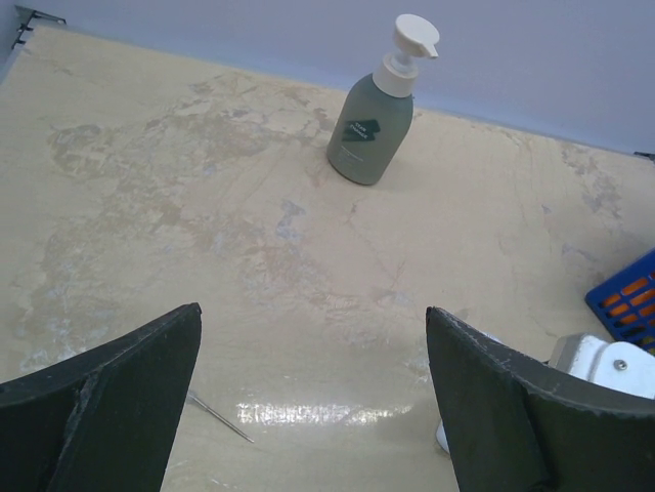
does the camera sit more than 98 cm from pixel (358, 346)
(yes/no)
Answer:
no
Tell me the distance from the viewpoint to pixel (132, 238). (Unit: cm)
Answer:
around 41.7 cm
what is distance between pixel (358, 346) and pixel (419, 70)
(Unit: cm)
Answer:
around 30.3 cm
depth check: pixel (96, 74) vs pixel (304, 77), which is farther
Answer:
pixel (304, 77)
Work out which of pixel (422, 417) and pixel (167, 113) is closer to the camera.
Answer:
pixel (422, 417)
camera to pixel (419, 70) distance pls
(Unit: cm)
Answer:
around 42.5 cm
How far apart, point to point, are pixel (96, 74) and pixel (132, 238) in cm?
Answer:
around 25.6 cm
